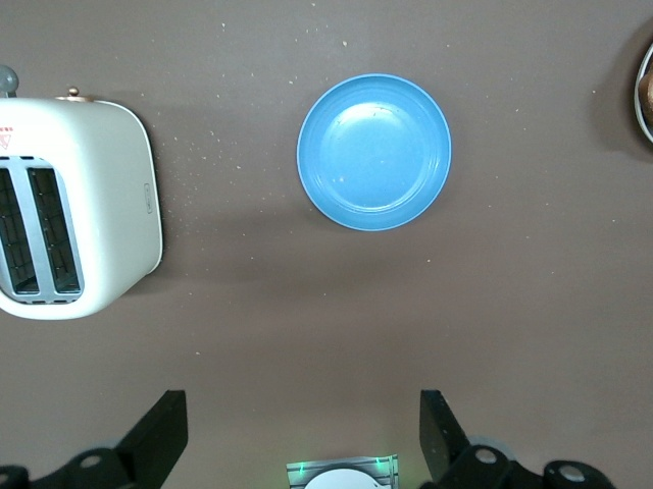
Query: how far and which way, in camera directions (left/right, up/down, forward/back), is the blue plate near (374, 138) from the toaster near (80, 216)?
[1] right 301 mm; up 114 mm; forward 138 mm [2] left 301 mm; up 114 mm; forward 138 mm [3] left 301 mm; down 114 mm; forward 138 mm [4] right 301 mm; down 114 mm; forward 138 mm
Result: 1
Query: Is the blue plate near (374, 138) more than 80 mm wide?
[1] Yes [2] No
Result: 1
